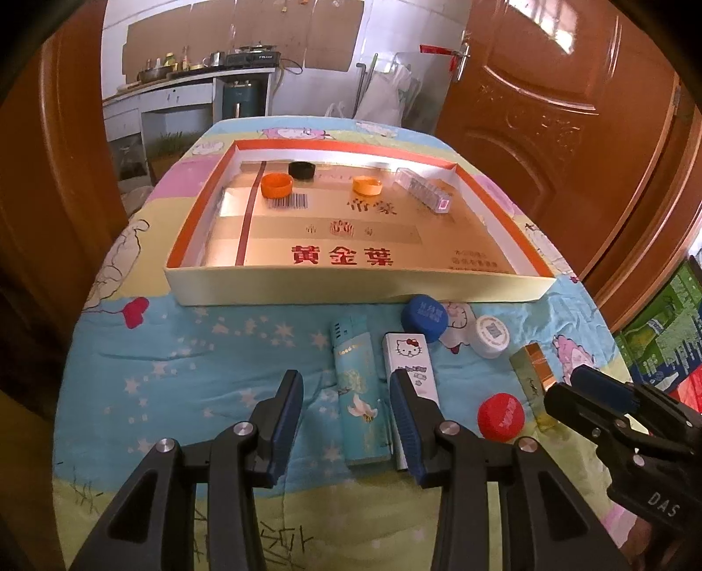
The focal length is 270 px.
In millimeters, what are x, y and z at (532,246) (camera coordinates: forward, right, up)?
(216, 181, 60)

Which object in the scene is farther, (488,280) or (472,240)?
(472,240)

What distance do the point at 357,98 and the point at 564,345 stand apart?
6.828 ft

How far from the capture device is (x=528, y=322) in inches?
7.59

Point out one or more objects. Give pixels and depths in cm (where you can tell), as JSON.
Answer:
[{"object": "teal lighter", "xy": [360, 395], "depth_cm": 12.7}, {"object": "shallow cardboard tray", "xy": [351, 289], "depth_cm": 16.1}, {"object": "door", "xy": [548, 110]}, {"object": "red cap", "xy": [500, 415], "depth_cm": 12.6}]

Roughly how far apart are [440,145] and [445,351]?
21.87 inches

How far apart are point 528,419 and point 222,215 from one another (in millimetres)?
282

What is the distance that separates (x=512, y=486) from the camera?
2.18 inches

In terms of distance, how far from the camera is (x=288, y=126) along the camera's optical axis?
1.392ft

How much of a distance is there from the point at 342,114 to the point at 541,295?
1305mm

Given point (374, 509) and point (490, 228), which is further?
point (490, 228)

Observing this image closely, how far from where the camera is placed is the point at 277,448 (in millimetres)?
73

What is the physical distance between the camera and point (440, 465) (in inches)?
2.60

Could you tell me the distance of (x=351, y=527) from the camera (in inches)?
3.67

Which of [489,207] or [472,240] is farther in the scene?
[489,207]

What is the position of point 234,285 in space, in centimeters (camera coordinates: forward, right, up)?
(14.2, -6.4, 1.2)

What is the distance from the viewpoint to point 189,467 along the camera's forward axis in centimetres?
6.1

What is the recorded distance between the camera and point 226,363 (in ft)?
0.43
